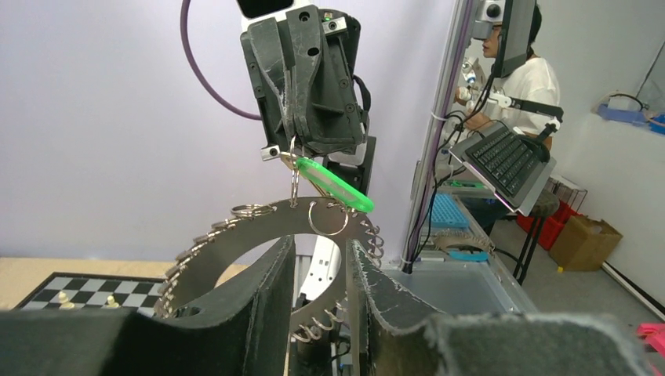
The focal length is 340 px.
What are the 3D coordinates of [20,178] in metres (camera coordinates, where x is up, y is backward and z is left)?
(0.027, -0.757, 0.720)

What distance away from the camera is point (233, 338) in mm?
64

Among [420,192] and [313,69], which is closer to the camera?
[313,69]

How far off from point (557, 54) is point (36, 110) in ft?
9.345

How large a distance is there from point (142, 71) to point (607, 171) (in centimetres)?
292.8

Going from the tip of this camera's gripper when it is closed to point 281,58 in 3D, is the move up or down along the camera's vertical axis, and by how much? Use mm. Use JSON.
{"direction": "up", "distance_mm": 112}

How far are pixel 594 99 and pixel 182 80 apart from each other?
291.2cm

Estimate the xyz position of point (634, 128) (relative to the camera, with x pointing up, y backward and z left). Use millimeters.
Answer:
(428, -2266, -2022)

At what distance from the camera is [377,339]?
64 millimetres

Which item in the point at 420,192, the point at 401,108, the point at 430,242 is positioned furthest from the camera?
the point at 430,242

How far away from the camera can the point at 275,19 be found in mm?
235

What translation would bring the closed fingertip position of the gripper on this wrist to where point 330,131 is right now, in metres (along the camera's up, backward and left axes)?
(0.066, -0.087, -0.003)

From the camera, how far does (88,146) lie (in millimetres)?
735

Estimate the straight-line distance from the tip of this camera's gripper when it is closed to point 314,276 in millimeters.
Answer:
454

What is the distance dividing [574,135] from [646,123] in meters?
0.422

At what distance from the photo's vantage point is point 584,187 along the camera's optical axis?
2578 millimetres

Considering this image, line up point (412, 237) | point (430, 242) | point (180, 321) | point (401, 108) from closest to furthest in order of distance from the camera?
1. point (180, 321)
2. point (401, 108)
3. point (412, 237)
4. point (430, 242)

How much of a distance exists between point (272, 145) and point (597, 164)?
2.996 meters

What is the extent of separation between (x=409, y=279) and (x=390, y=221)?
0.536ft

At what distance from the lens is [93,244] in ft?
2.763

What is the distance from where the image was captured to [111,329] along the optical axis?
34 mm

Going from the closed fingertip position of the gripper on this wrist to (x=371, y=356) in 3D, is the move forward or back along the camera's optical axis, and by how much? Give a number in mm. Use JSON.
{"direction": "back", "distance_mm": 76}

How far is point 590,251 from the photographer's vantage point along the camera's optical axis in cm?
230.5

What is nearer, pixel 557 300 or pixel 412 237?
pixel 412 237

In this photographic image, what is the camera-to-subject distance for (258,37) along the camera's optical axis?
232mm

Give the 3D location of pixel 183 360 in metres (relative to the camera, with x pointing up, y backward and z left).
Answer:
(-0.024, -0.048, 0.022)

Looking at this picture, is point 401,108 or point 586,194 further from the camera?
point 586,194
